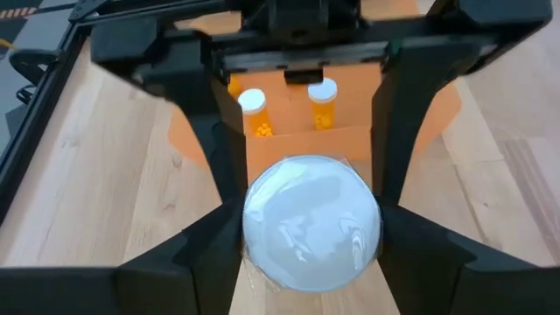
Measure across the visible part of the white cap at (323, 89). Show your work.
Physical size ~ 2.7 cm
Endpoints: (309, 97), (336, 84)
Size in the image = sqrt((336 - 309)**2 + (97 - 84)**2) = 30 px
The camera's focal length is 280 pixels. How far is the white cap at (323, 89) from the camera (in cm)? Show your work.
Depth = focal length * physical size / size in the image = 280 * 2.7 / 30 = 25.2 cm
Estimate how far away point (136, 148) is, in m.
0.34
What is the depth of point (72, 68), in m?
0.43
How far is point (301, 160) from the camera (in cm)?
9.8
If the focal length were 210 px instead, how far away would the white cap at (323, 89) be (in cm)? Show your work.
Depth = focal length * physical size / size in the image = 210 * 2.7 / 30 = 18.9 cm
